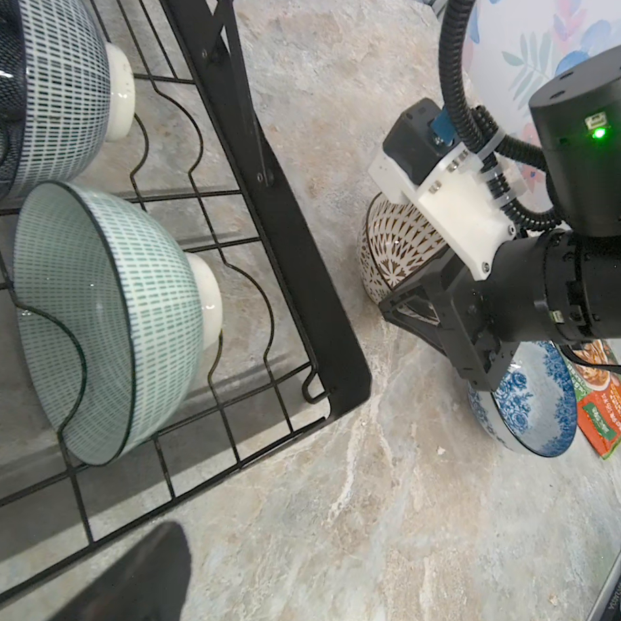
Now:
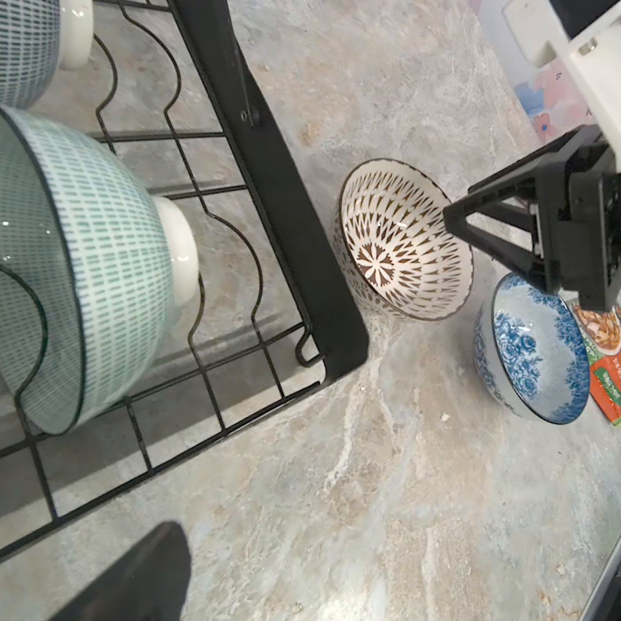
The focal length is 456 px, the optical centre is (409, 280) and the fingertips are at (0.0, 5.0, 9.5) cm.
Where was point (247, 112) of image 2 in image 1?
[263, 174]
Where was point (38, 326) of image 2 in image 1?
[77, 368]
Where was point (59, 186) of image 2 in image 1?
[120, 253]
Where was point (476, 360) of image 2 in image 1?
[469, 396]
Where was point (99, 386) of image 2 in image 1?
[142, 422]
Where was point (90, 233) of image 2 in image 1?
[143, 292]
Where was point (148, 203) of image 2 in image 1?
[185, 262]
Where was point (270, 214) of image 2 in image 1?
[282, 263]
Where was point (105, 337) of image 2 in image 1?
[151, 379]
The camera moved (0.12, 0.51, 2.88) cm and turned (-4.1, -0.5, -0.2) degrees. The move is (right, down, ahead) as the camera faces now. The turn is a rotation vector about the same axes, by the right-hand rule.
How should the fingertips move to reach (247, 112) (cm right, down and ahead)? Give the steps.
Same point in image 1: (263, 174)
Lens distortion: small, but non-square pixels can throw off triangulation
Depth ~ 26.4 cm
Right of the camera ~ -9.4 cm
Down from the camera ~ -9.1 cm
Offset = (right, down, depth) - fingertips = (-9.4, -9.1, 26.4) - (0.0, 5.0, 9.5) = (-9.4, -14.1, 16.9) cm
Between the fingers? no
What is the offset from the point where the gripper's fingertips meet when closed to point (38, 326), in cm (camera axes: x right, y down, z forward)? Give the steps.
Same point in image 1: (77, 368)
Lens distortion: small
With the camera's turn undone = (77, 368) rotated by (4.1, 0.5, 0.2) degrees = (86, 333)
Shift in x = 86 - 38 = 48 px
Pixels from centre = 86 - 409 = -323 px
Depth = (focal length * move right - pixels from centre * move ahead) / shift = (456 * 0.12 - (-323) * 2.88) / 48 = (54.72 - (-930.24)) / 48 = 984.96 / 48 = 20.5 cm
Right of the camera ~ -16.7 cm
Down from the camera ~ 1.9 cm
Offset = (right, down, depth) - fingertips = (-16.7, 1.9, 20.5) - (0.0, 5.0, 9.5) = (-16.7, -3.1, 11.0) cm
Between the fingers? no
